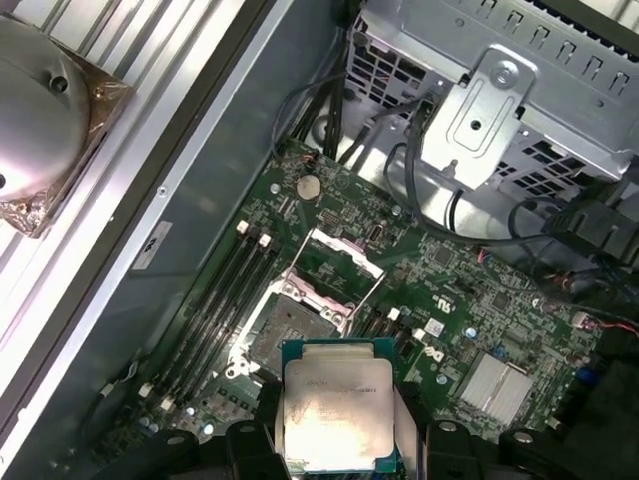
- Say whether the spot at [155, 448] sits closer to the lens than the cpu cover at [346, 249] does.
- yes
